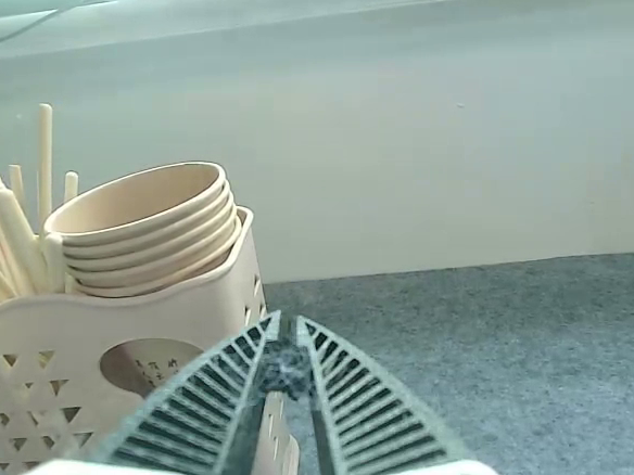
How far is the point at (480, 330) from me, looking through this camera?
It's 387 millimetres away.

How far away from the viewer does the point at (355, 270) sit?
Its depth is about 488 millimetres.

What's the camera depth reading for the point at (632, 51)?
I'd say 386 millimetres.

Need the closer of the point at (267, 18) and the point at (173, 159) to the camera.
The point at (267, 18).

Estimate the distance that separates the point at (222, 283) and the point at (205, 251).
approx 14 millimetres

